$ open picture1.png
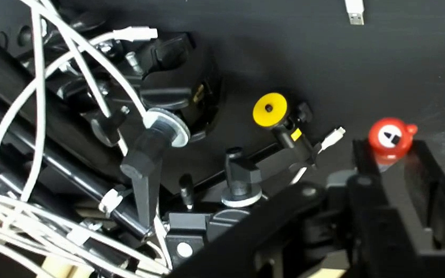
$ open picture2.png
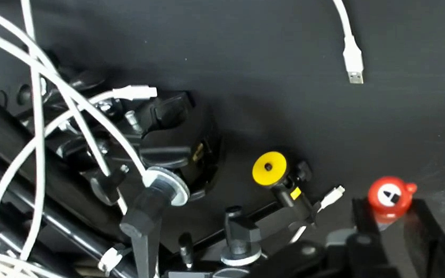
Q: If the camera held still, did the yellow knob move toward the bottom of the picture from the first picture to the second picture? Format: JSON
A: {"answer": "yes"}
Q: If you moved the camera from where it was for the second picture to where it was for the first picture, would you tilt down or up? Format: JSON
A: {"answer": "down"}
